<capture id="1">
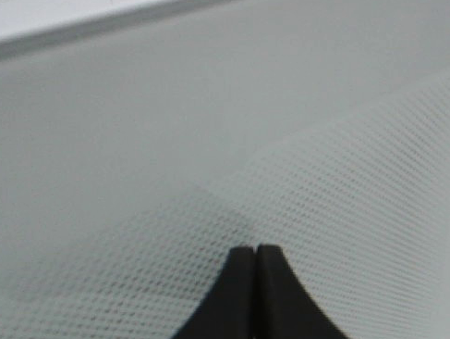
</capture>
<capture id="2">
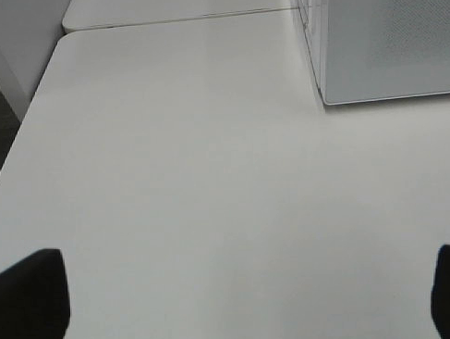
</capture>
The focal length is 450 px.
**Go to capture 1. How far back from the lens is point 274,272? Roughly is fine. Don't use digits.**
Four inches

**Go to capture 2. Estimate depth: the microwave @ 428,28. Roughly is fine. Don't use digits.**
Seventeen inches

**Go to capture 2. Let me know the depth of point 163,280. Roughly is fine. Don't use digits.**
Sixteen inches

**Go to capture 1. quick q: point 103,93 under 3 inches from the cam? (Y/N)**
N

